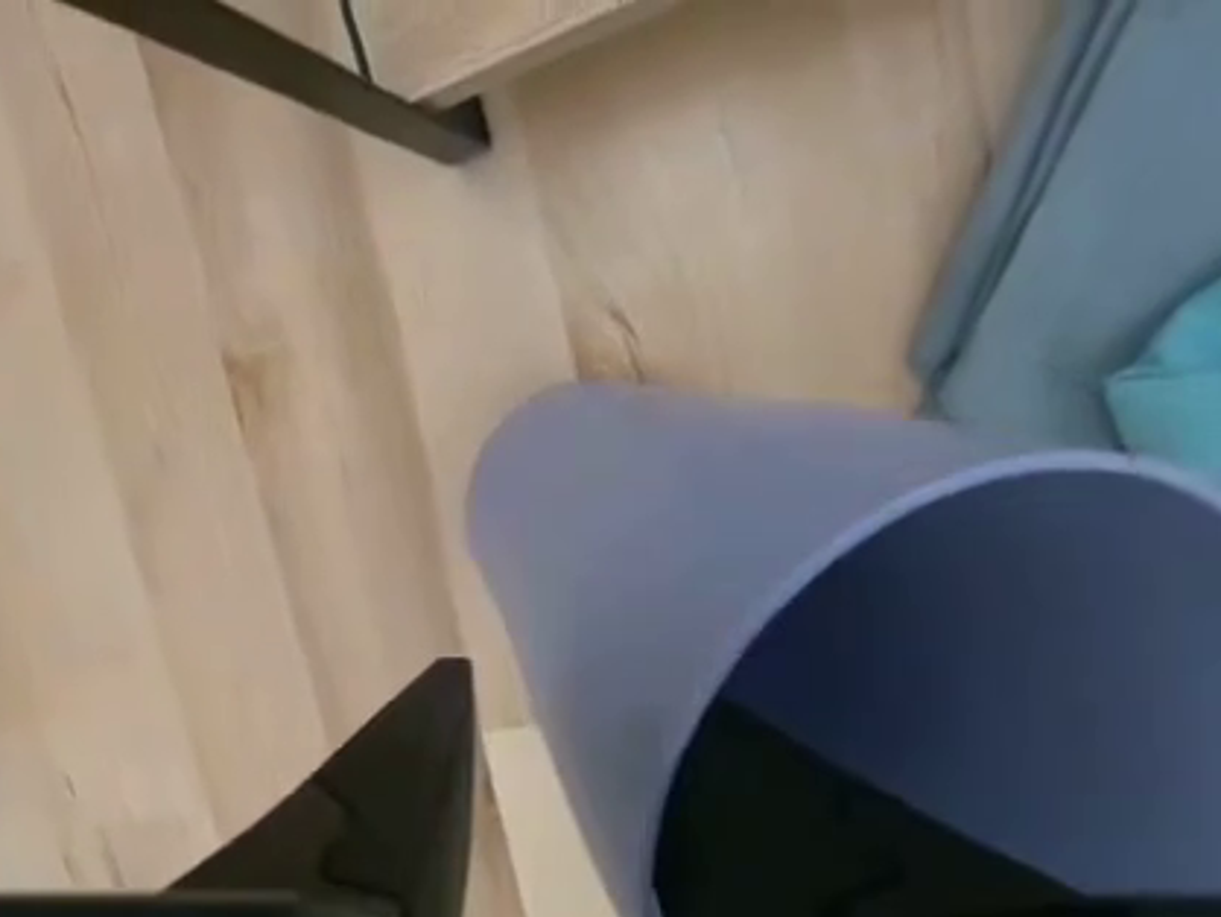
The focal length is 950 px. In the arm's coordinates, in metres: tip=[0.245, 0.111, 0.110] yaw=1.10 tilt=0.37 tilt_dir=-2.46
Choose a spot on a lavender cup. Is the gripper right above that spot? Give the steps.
Lavender cup: pixel (863, 588)
Where the gripper would land: (566, 694)
Offset right in the picture ≈ 0.034 m
Offset up in the picture ≈ 0.002 m
Picture right, in the arm's axes = (cos(yaw), sin(yaw)) = (cos(1.10), sin(1.10)) = (0.454, 0.891)
Picture up, in the arm's axes = (-sin(yaw), cos(yaw)) = (-0.891, 0.454)
Move = offset right × picture right + offset up × picture up = 0.034 × (0.454, 0.891) + 0.002 × (-0.891, 0.454) = (0.014, 0.031) m
Goal = tip + move = (0.245, 0.111) + (0.014, 0.031) = (0.259, 0.142) m
Length of the move = √(0.014² + 0.031²) = 0.034 m
Lined up (within 0.02 m)? 0.034 ≥ 0.02, so no
